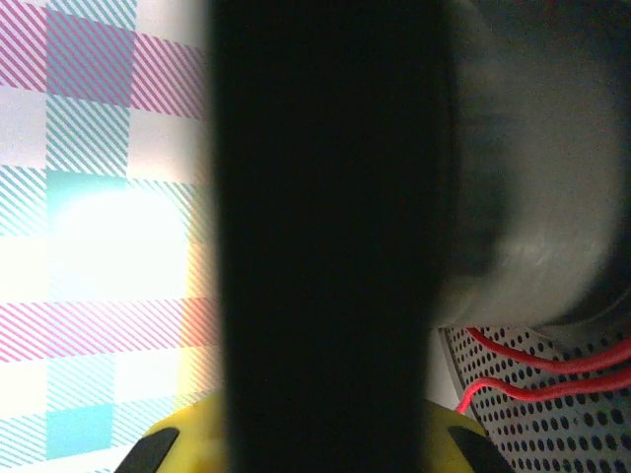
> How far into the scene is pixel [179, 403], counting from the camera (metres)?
0.644 metres.
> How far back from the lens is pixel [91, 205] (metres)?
0.493 metres.
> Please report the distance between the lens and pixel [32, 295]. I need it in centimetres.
49.8 centimetres.
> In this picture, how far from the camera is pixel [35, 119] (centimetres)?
44.1 centimetres.
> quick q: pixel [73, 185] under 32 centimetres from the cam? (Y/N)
N.
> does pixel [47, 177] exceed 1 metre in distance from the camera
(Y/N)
N.
